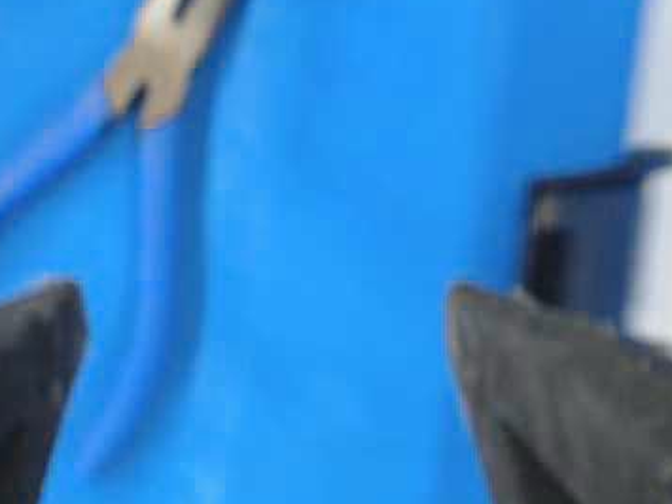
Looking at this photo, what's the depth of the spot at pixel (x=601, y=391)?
~10.9 cm.

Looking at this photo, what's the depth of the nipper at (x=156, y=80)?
~27.5 cm.

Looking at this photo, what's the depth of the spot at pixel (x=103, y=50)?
~28.3 cm.

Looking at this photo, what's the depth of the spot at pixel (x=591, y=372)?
~11.5 cm.

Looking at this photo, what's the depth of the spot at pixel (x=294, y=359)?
~28.3 cm.

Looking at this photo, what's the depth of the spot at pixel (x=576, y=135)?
~28.7 cm.

